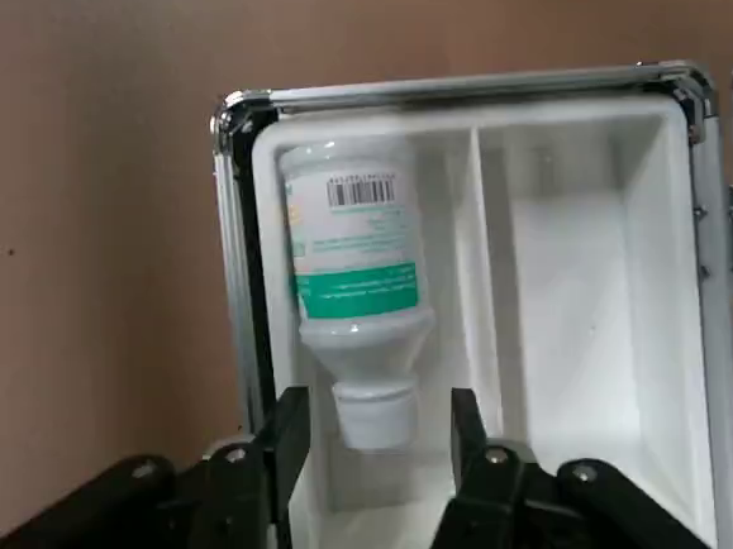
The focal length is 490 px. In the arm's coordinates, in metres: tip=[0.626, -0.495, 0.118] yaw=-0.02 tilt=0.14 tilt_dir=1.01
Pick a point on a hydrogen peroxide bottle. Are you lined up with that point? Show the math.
Hydrogen peroxide bottle: at (360, 246)
Where the gripper would land: (381, 410)
Error right in the picture ≈ -0.007 m
Error up in the picture ≈ 0.053 m
Picture right, in the arm's axes = (cos(yaw), sin(yaw)) = (cos(-0.02), sin(-0.02)) = (1.000, -0.020)
Picture up, in the arm's axes = (-sin(yaw), cos(yaw)) = (0.020, 1.000)
Move = error right × picture right + error up × picture up = -0.007 × (1.000, -0.020) + 0.053 × (0.020, 1.000) = (-0.006, 0.053) m
New position = tip + move = (0.626, -0.495) + (-0.006, 0.053) = (0.620, -0.442) m
Length of the move = √((-0.006)² + 0.053²) = 0.053 m
Lined up (within 0.02 m)? 0.053 ≥ 0.02, so no
